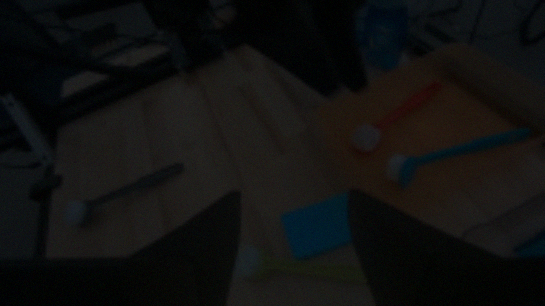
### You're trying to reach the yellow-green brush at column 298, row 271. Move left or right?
I'm going with right.

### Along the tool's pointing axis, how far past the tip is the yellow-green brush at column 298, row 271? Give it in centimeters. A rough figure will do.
16 cm ahead.

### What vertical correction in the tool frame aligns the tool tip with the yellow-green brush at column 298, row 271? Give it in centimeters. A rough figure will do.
A correction of 19 cm down.

